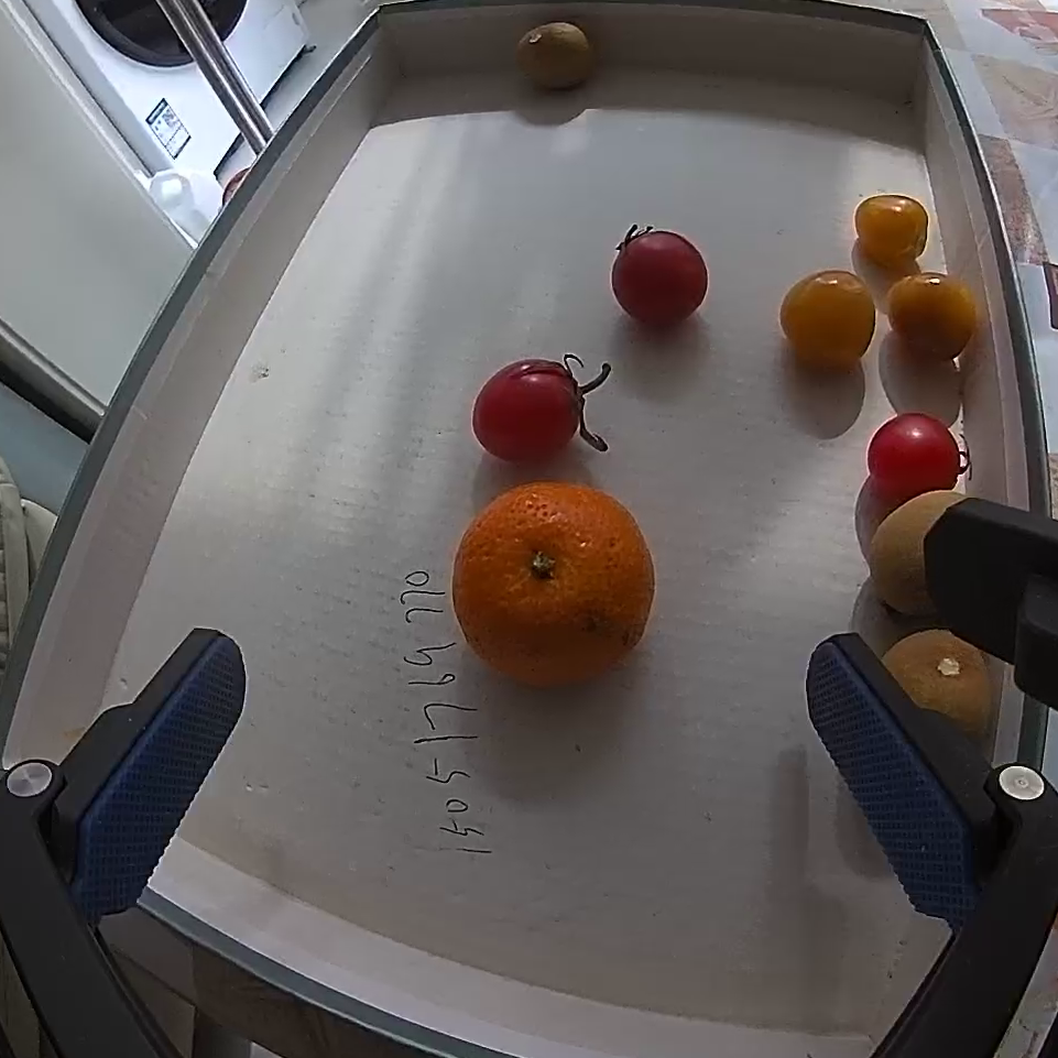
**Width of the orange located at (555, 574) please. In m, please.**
0.036 metres.

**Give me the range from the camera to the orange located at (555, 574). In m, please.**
0.113 metres.

